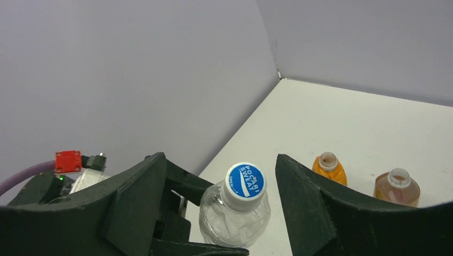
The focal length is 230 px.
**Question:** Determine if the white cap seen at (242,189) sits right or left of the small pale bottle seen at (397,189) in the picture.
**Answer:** left

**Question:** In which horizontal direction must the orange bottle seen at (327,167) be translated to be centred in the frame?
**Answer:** left

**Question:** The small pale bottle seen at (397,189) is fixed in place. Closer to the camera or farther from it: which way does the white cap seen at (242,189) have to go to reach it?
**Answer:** farther

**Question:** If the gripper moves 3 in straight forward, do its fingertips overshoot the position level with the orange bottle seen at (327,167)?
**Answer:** nope

